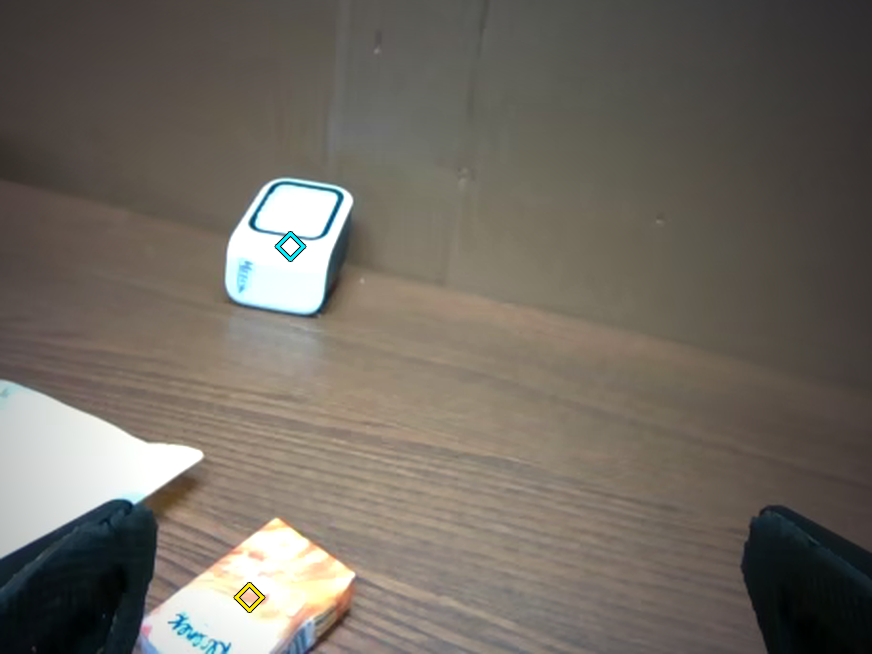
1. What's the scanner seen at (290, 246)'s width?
9.7 cm
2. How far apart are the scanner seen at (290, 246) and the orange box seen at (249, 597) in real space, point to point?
33.1 cm
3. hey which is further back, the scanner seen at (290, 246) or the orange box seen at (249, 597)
the scanner
